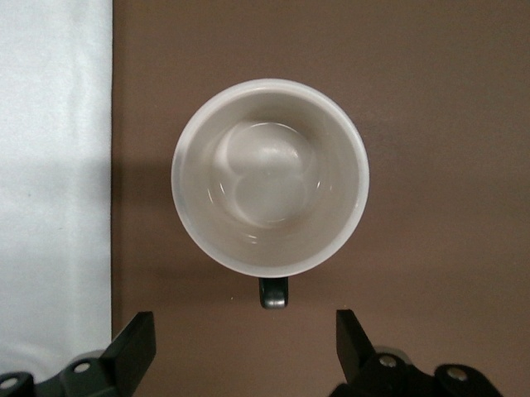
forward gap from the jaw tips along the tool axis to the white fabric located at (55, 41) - 8 centimeters.
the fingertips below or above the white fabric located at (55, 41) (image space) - Below.
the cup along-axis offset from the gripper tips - 8 centimeters.
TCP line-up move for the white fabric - Left by 14 centimeters, up by 16 centimeters.
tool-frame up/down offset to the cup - Up by 7 centimeters.
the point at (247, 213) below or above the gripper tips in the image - Above.
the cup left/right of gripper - Right.
